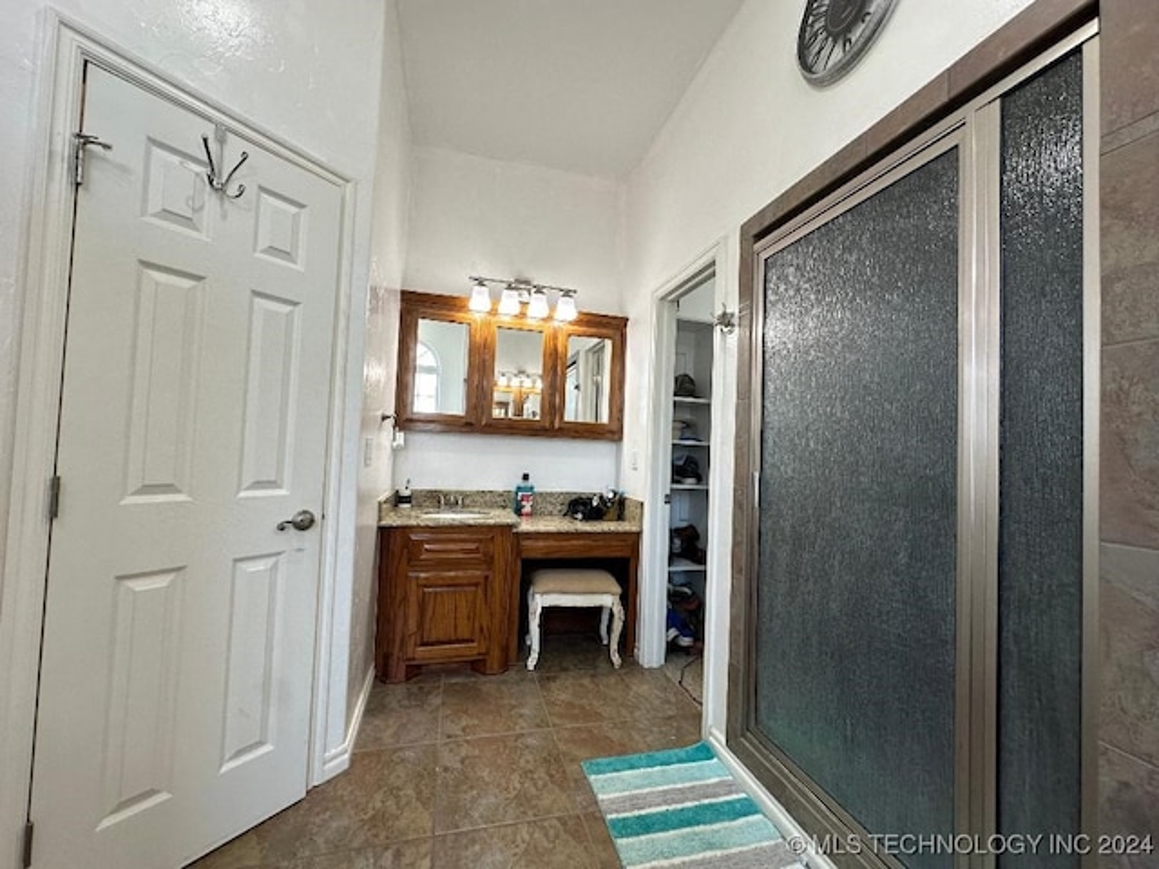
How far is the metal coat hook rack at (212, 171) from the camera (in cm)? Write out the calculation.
Edges: (201, 134), (241, 197)
Actual size ≈ 21.1 cm
Apparent size = √((241 - 201)² + (197 - 134)²) = 75 px
Focal length ≈ 470 px
Distance from the camera = focal length × actual size / apparent size = 470 × 21.1 / 75 = 132.2 cm
